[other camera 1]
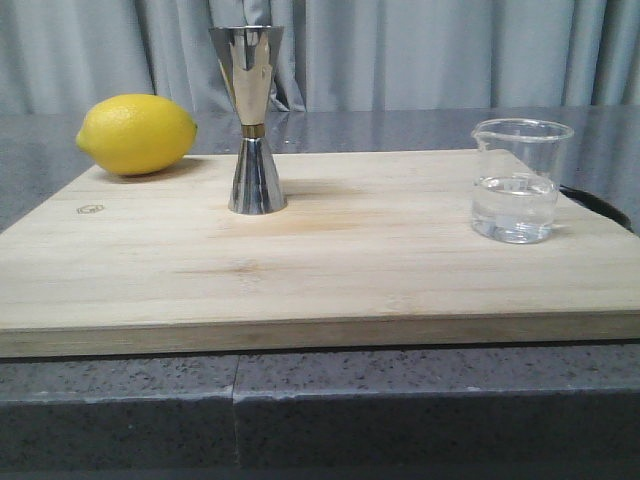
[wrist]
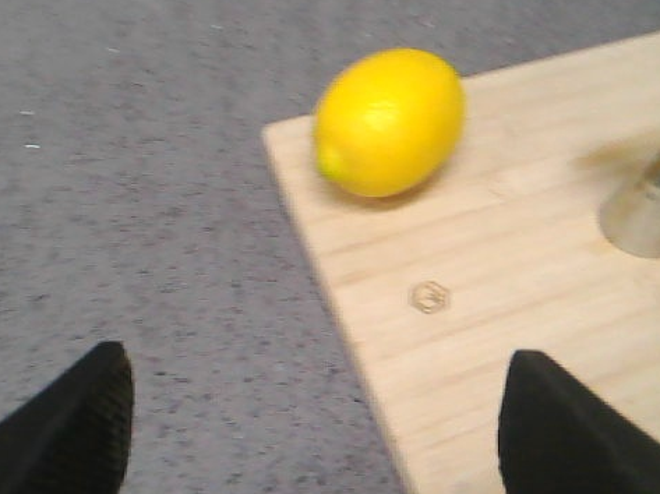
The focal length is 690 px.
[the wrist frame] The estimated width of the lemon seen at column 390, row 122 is 71 millimetres.
